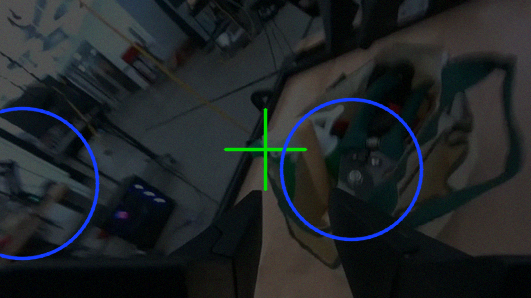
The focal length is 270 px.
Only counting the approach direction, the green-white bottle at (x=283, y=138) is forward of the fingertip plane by 0.146 m.
